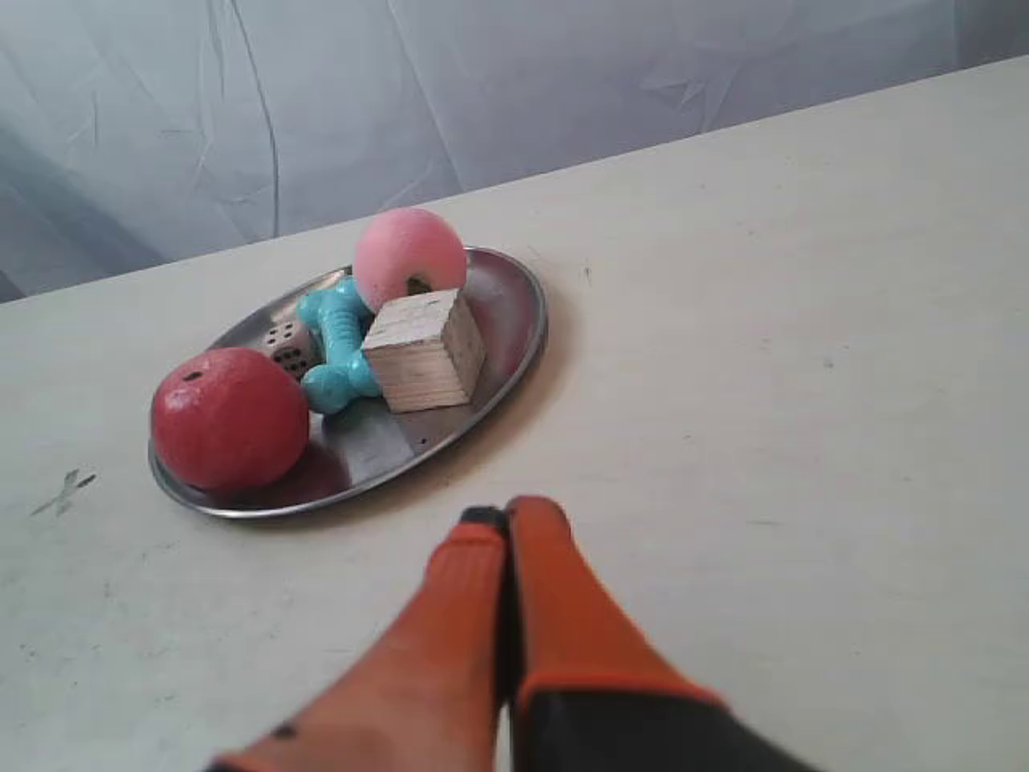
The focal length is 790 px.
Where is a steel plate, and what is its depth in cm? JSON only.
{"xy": [510, 320], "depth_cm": 51.0}
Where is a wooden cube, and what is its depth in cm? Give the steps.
Position in the image: (425, 351)
Endpoints: (413, 296), (435, 407)
Span in pixels = √((435 - 413)² + (407 - 296)²) = 113 px
True span ≈ 6.7 cm
Distance from the camera = focal length · true span / span in pixels = 790 · 6.7 / 113 = 46.8 cm
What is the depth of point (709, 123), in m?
0.773
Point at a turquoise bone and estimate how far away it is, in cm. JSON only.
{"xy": [335, 330], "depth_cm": 52.1}
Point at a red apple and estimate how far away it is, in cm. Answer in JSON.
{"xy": [232, 417], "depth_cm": 42.1}
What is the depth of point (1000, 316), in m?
0.380
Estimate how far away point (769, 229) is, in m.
0.504
